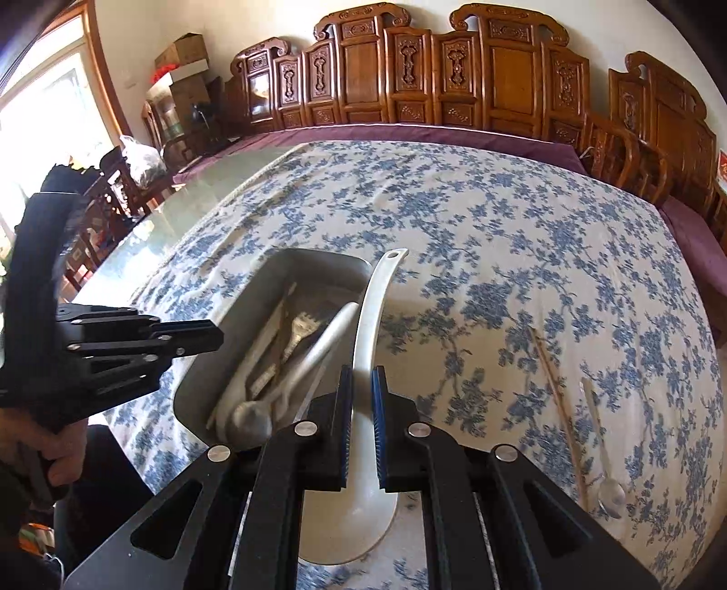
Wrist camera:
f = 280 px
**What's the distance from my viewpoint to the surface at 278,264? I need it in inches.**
11.7 inches

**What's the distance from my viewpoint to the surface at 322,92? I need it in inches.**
45.2 inches

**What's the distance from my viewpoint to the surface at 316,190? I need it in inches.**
19.1 inches

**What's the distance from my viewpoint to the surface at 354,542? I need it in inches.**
3.5 inches

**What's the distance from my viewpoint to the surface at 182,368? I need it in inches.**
10.8 inches

